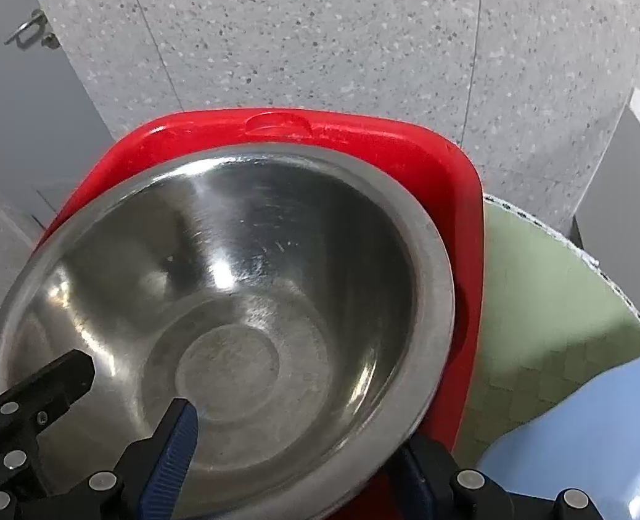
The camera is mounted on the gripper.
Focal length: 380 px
(1) Let me check the distance from the spot at pixel (313, 327) to the spot at pixel (213, 376). Measure in centimetres.
Solution: 5.2 cm.
(2) The spot at pixel (213, 376) — depth? Measure in centimetres.
Solution: 16.4 cm.
(3) How much more remote from the camera is the spot at pixel (306, 76) than the spot at pixel (174, 124)? Measure in centimetres.
Solution: 43.8 cm.
(4) For the spot at pixel (467, 101) and the spot at pixel (503, 466), whose distance to the camera is larger?
Solution: The spot at pixel (467, 101).
(5) need distance the spot at pixel (174, 124) to the spot at pixel (503, 466)
Measure in centimetres.
Solution: 24.6 cm.
